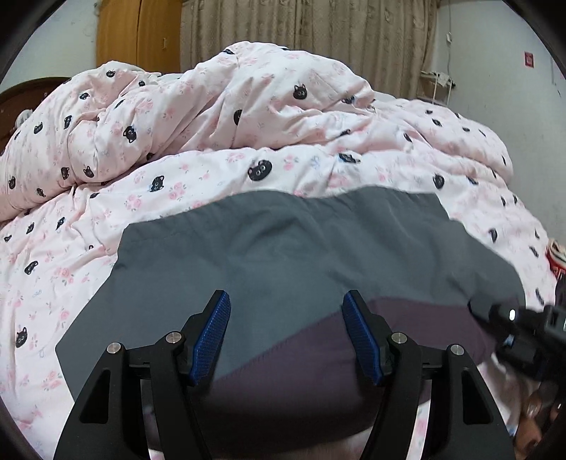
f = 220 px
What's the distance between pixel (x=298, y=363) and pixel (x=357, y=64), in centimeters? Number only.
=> 206.8
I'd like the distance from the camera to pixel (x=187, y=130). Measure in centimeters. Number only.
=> 32.9
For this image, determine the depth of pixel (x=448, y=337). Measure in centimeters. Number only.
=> 10.4
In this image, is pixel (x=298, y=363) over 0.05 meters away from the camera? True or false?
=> True.
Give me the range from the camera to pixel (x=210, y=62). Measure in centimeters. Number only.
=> 28.2
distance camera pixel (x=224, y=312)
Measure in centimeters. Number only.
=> 11.0
